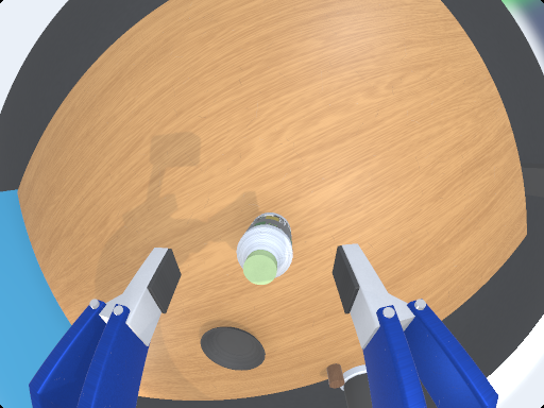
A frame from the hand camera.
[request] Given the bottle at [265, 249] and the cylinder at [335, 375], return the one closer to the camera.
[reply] bottle
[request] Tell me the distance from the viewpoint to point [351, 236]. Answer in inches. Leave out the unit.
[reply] 11.6
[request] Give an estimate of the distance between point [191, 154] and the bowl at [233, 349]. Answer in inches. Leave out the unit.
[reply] 14.2
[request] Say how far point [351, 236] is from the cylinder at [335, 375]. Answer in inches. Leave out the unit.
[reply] 11.2
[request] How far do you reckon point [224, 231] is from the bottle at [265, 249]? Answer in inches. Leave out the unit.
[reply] 5.2
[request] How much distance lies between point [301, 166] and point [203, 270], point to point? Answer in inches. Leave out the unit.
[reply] 8.8
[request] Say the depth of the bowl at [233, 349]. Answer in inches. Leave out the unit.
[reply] 13.2
